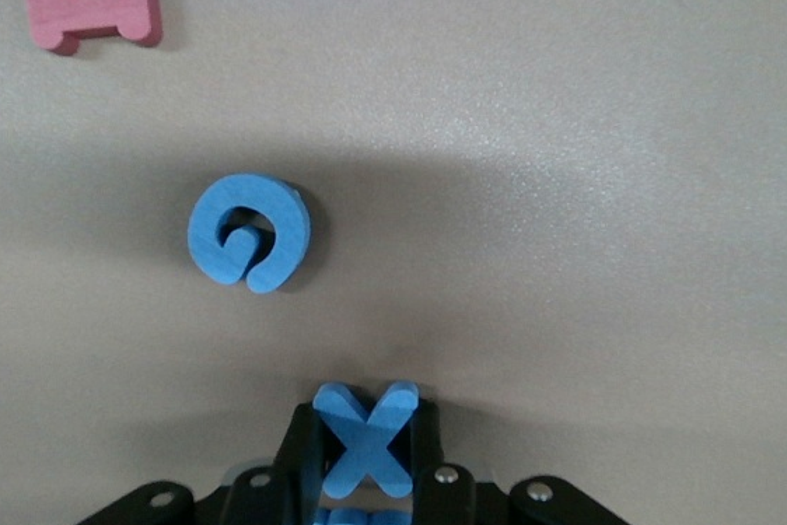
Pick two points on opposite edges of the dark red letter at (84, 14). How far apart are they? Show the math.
True span ≈ 3.4 cm
Endpoints: (28, 21), (160, 7)
Span in pixels = √((160 − 28)² + (21 − 7)²) = 133 px
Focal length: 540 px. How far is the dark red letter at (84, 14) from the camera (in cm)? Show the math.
Depth = focal length × true span / span in pixels = 540 × 3.4 / 133 = 13.8 cm
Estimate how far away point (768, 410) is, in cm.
15.3
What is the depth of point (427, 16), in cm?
14.4
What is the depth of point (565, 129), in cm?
14.7
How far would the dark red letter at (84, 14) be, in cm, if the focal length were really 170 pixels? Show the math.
Depth = focal length × true span / span in pixels = 170 × 3.4 / 133 = 4.3 cm
